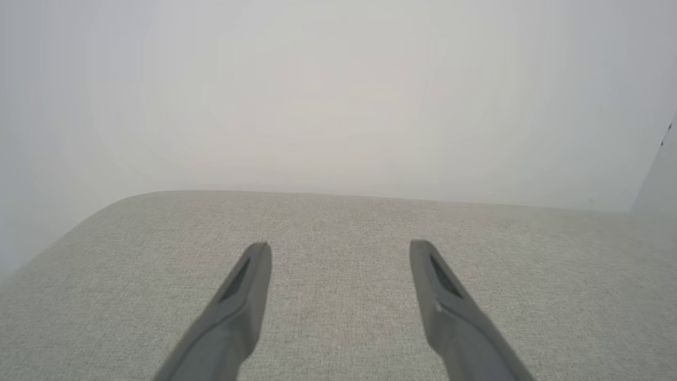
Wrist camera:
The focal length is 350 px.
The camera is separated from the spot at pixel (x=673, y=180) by 28.0 in.
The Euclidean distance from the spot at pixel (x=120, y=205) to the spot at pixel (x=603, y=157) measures 34.6 in.
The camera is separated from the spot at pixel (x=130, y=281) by 13.3 in.
